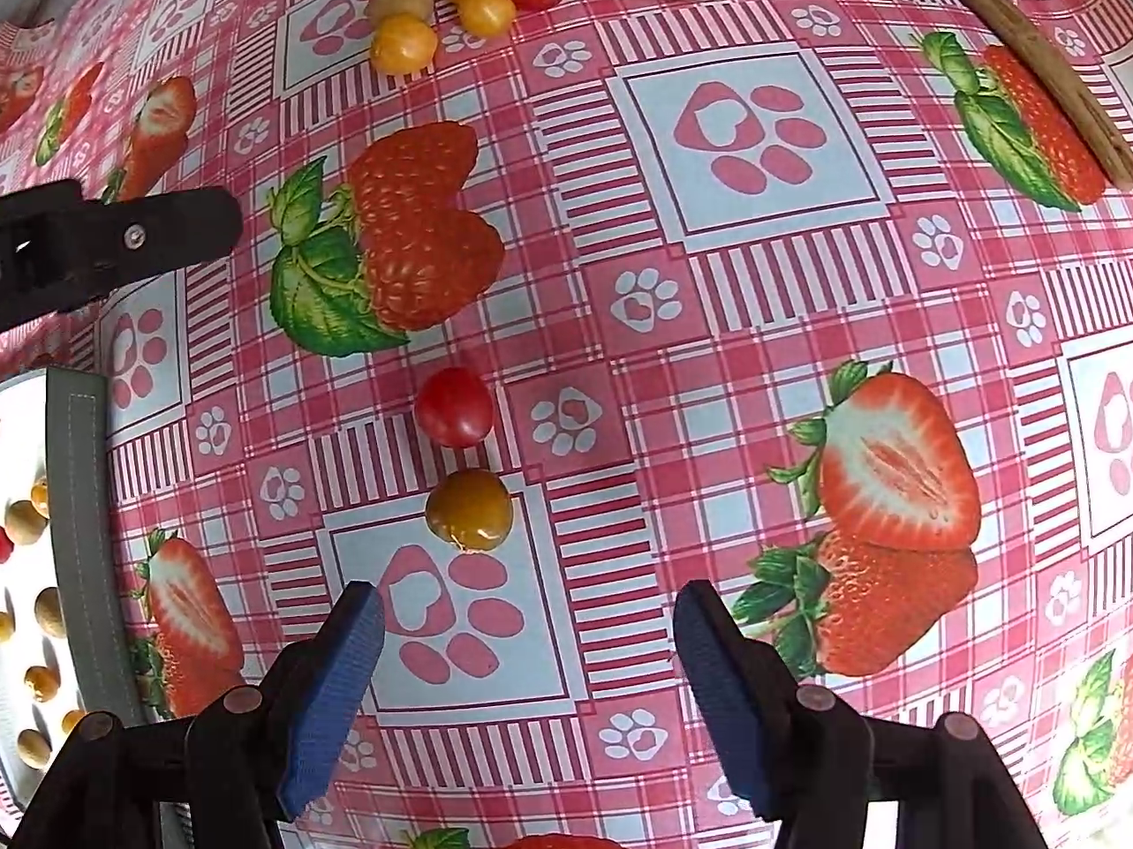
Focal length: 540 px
Of the tray and the red cherry tomato, nearest the camera position is the red cherry tomato.
Along the camera's viewing axis, the yellow fruit is 137 millimetres out.
The breadth of the red cherry tomato is about 20 millimetres.
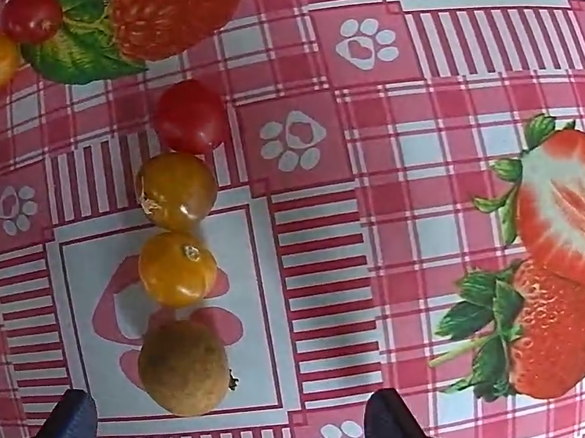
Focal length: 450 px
Along the camera's viewing axis, the brown round fruit is 116 millimetres out.
The breadth of the red tomato is about 20 millimetres.
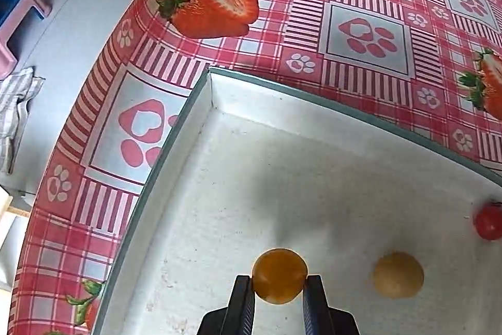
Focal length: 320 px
Along the camera's viewing axis, the white tray is 159 millimetres out.
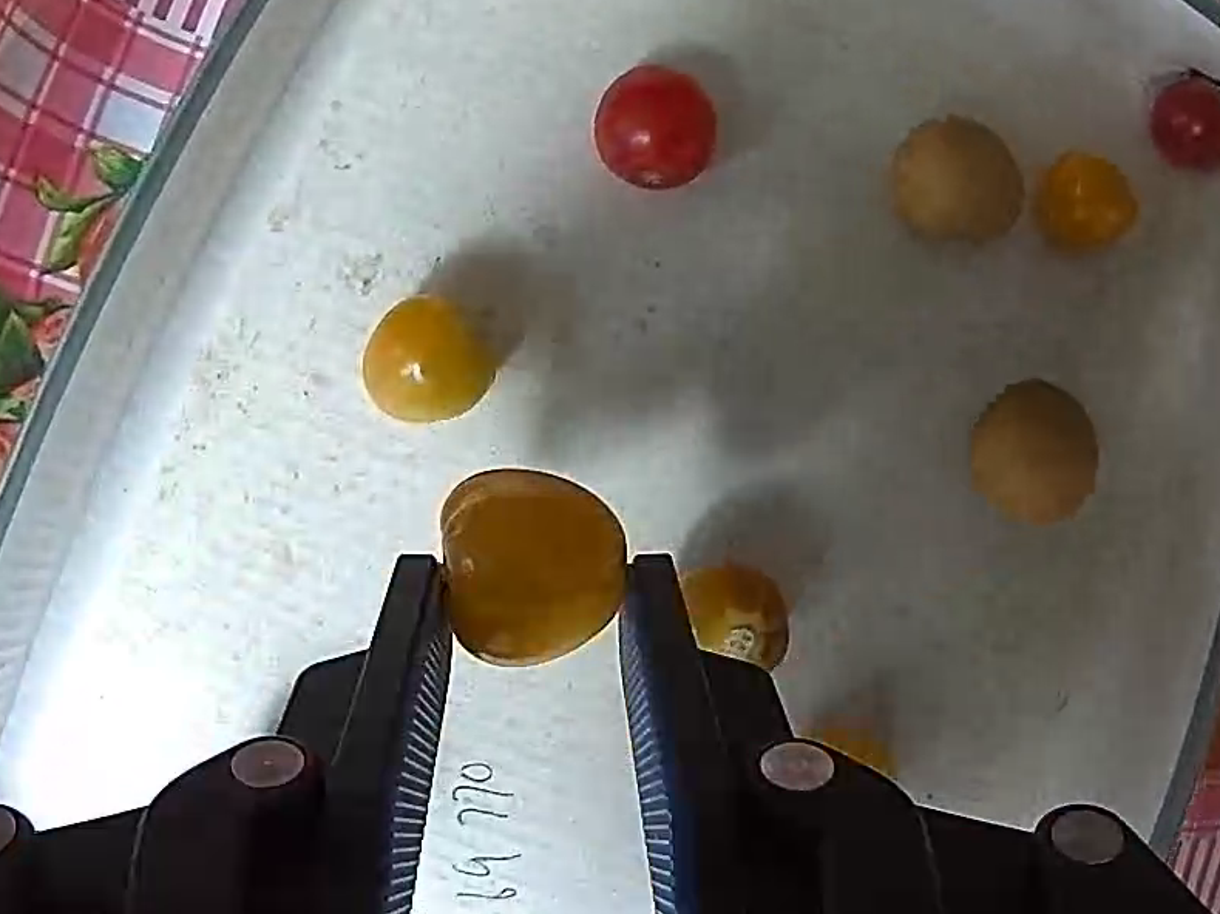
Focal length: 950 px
Along the camera's viewing axis, the round yellow-orange fruit is 109 millimetres out.
